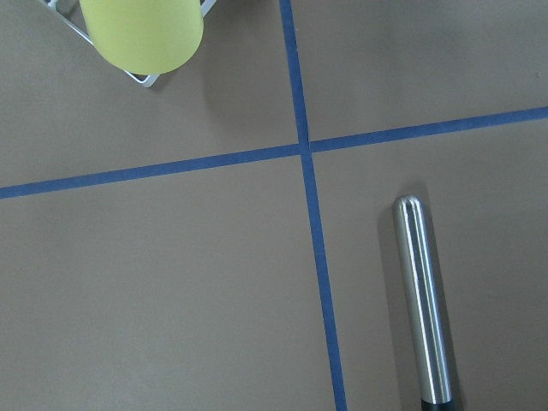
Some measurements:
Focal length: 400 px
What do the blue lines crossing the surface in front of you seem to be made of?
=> They seem to be made of strips of blue tape.
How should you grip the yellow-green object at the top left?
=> Gently, around its sides
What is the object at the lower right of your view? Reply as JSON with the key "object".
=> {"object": "shiny metal rod with a dark end"}
Find the distance between the steel muddler at column 422, row 309 and the camera. In inches, please.
=> I'd estimate 13.1 inches.
